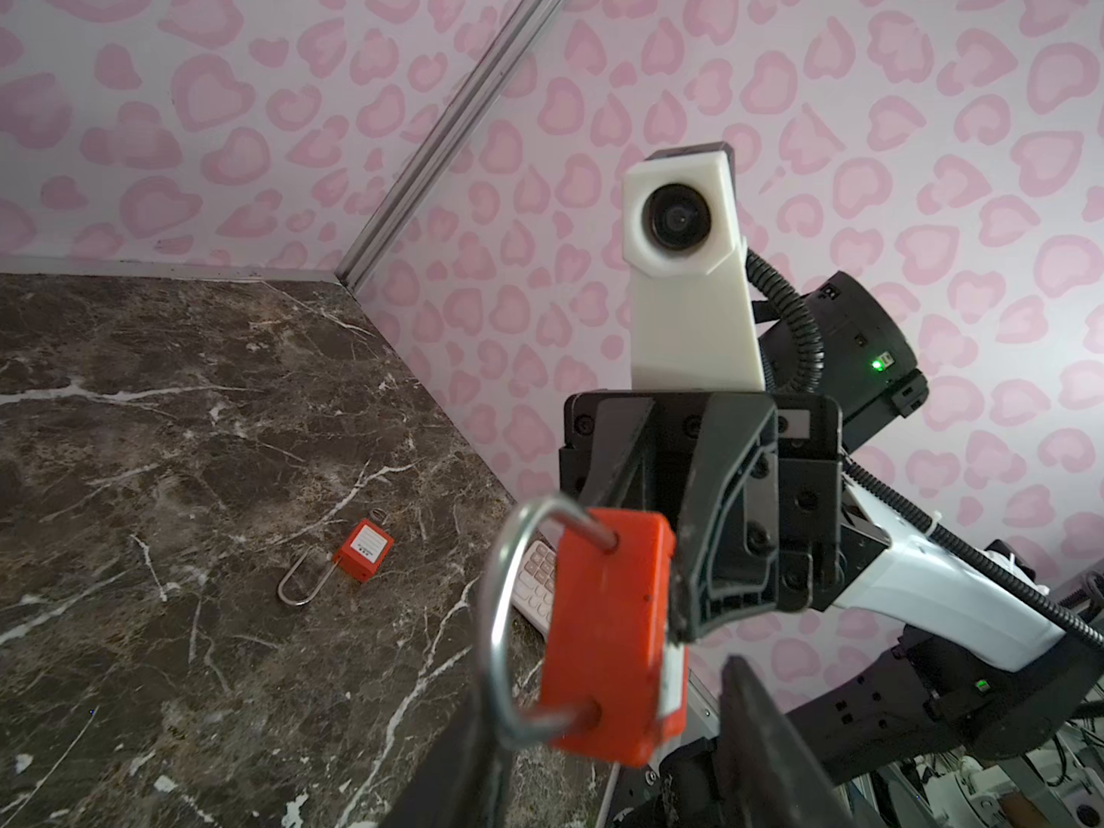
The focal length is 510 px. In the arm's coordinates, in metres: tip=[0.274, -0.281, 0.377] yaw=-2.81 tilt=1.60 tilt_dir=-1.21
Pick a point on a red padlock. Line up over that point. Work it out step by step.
Red padlock: pixel (607, 631)
Going straight down, the gripper lands at: (608, 687)
Offset right in the image ≈ -0.008 m
Offset up in the image ≈ 0.002 m
Image right, in the arm's axes = (cos(yaw), sin(yaw)) = (cos(-2.81), sin(-2.81)) = (-0.946, -0.326)
Image up, in the arm's axes = (-sin(yaw), cos(yaw)) = (0.326, -0.946)
Move = offset right * image right + offset up * image up = -0.008 * (-0.946, -0.326) + 0.002 * (0.326, -0.946) = (0.008, 0.001) m
Goal = tip + move = (0.274, -0.281) + (0.008, 0.001) = (0.282, -0.280) m
Length of the move = sqrt(0.008^2 + 0.001^2) = 0.008 m
Lined up before moving (within 0.02 m)? 0.008 < 0.02, so yes
